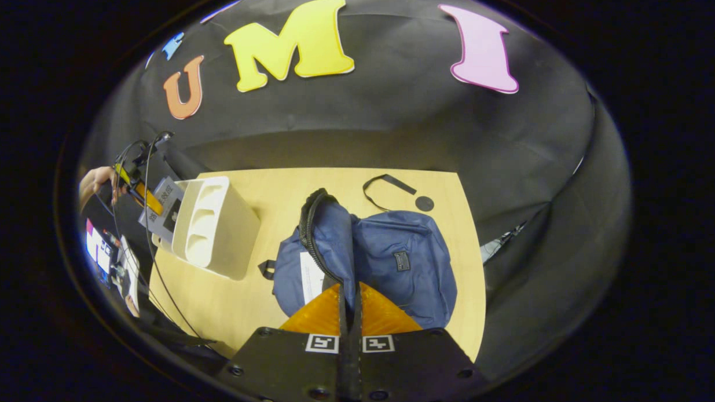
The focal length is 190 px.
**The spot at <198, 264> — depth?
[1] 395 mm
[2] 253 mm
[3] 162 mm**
2

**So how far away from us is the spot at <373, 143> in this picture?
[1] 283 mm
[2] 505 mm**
2

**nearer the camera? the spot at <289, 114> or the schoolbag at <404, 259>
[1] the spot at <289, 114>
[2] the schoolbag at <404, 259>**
2

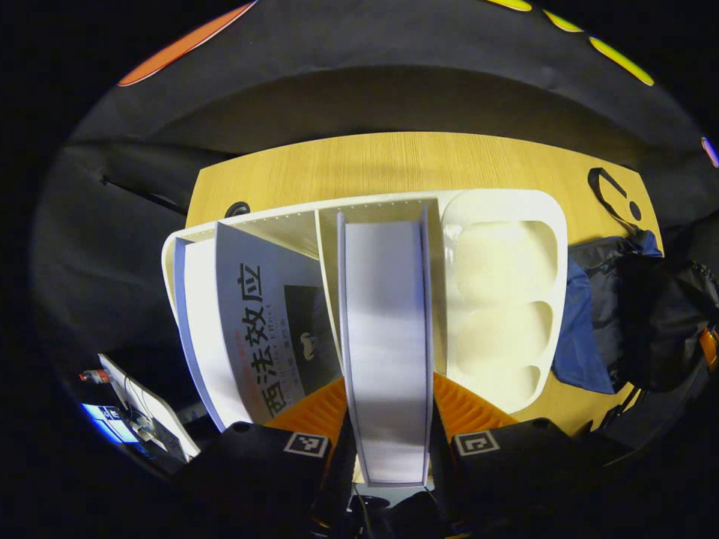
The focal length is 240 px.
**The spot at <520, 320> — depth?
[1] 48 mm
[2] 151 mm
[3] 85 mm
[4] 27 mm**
2

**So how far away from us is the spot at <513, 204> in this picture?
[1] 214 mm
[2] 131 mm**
2

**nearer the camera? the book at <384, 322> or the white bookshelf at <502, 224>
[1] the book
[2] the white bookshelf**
1

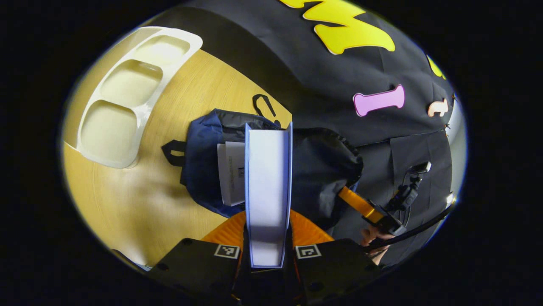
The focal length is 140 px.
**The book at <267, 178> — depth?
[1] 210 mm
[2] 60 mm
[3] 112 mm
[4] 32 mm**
3

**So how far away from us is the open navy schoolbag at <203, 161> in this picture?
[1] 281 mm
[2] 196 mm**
1

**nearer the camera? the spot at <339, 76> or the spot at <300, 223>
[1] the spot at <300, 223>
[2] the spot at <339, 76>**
1

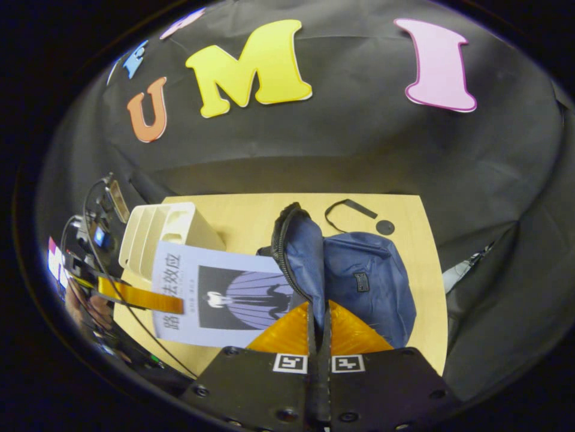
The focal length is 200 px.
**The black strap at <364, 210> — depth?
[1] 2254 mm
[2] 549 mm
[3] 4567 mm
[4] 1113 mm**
2

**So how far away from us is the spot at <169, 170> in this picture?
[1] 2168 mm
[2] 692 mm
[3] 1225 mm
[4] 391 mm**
2

